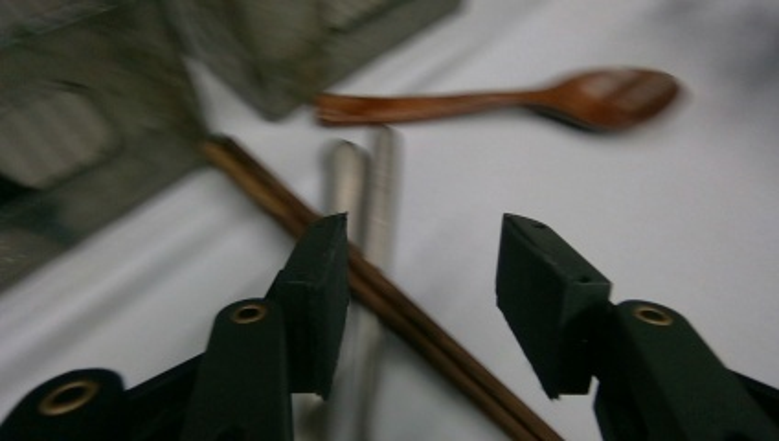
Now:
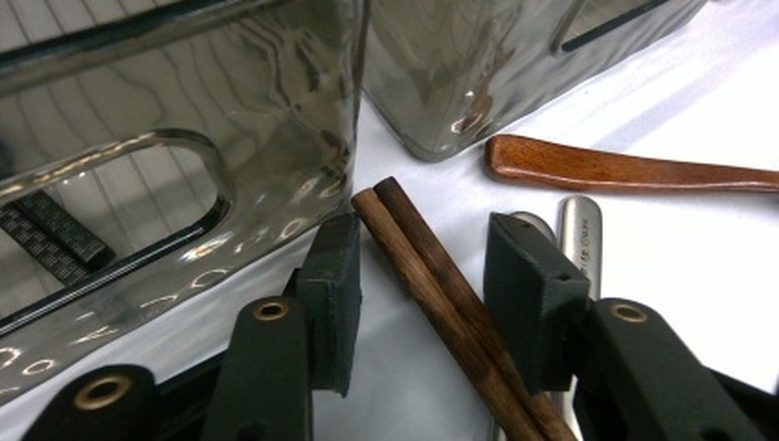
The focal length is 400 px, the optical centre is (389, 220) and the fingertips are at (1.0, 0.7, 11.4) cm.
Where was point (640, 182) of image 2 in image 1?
[427, 113]
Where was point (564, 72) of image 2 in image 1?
[362, 46]
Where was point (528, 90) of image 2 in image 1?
[335, 60]
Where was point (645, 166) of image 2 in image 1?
[429, 102]
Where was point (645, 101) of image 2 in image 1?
[432, 61]
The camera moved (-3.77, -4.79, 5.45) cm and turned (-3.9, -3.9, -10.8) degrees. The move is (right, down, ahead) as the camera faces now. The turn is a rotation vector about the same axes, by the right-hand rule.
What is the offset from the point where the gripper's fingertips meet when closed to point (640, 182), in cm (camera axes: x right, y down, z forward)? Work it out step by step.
Same point in image 1: (427, 113)
Lens distortion: small
Without the rotation = (427, 113) rotated by (3.9, 3.9, 10.8) degrees = (478, 94)
Disparity in x = 478 - 640 = -162 px
Pixels from centre = 478 - 389 = 89 px
Depth = (focal length * move right - pixels from centre * move ahead) / disparity = (400 * (-3.77) - 89 * 5.45) / (-162) = (-1508 - 485.05) / (-162) = -1993.05 / (-162) = 12.3 cm
Right of the camera = (x - centre x) * depth / focal length = (640 - 389) * 12.3 / 400 = 7.7 cm
Down from the camera = (y - centre y) * depth / focal length = (182 - 220) * 12.3 / 400 = -1.2 cm
Offset = (right, down, depth) - fingertips = (7.7, -1.2, 12.3) - (1.0, 0.7, 11.4) = (6.7, -1.9, 0.9) cm
Between the fingers? no
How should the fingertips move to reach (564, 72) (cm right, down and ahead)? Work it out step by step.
Same point in image 1: (362, 46)
Lens distortion: small
Without the rotation = (362, 46) rotated by (3.9, 3.9, 10.8) degrees = (425, 13)
Disparity in x = 425 - 564 = -139 px
Pixels from centre = 425 - 389 = 36 px
Depth = (focal length * move right - pixels from centre * move ahead) / disparity = (400 * (-3.77) - 36 * 5.45) / (-139) = (-1508 - 196.2) / (-139) = -1704.2 / (-139) = 12.3 cm
Right of the camera = (x - centre x) * depth / focal length = (564 - 389) * 12.3 / 400 = 5.4 cm
Down from the camera = (y - centre y) * depth / focal length = (72 - 220) * 12.3 / 400 = -4.6 cm
Offset = (right, down, depth) - fingertips = (5.4, -4.6, 12.3) - (1.0, 0.7, 11.4) = (4.4, -5.3, 0.9) cm
Between the fingers? no
